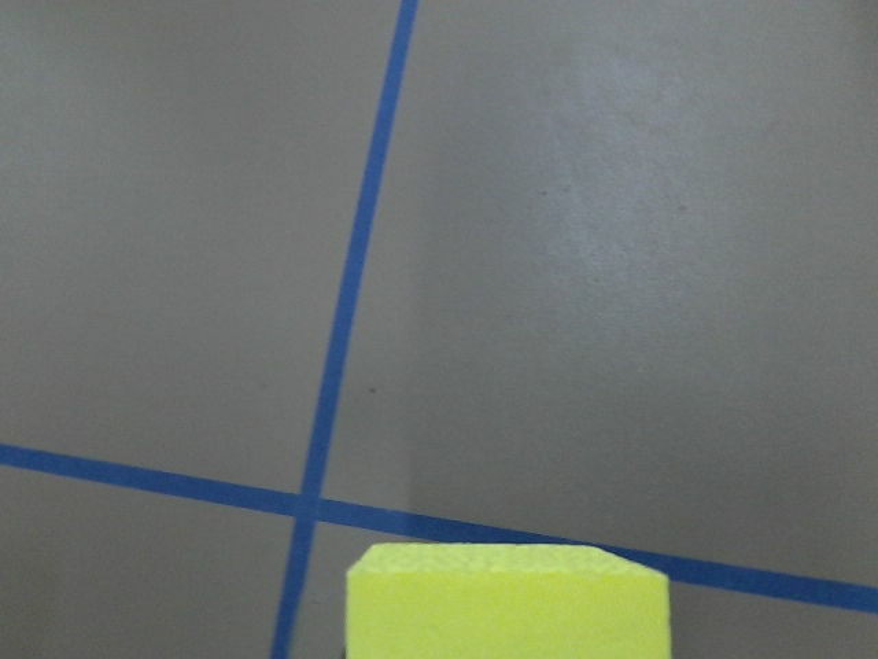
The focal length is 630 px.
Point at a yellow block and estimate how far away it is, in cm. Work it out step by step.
Location: (421, 600)
Endpoints: (347, 601), (668, 601)
Size in pixels = 668 - 347 = 321 px
Real size ≈ 6.0 cm
Depth = focal length * real size / size in pixels = 630 * 6.0 / 321 = 11.8 cm
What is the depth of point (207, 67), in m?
0.370
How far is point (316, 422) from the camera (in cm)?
29.9
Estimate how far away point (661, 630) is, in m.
0.116
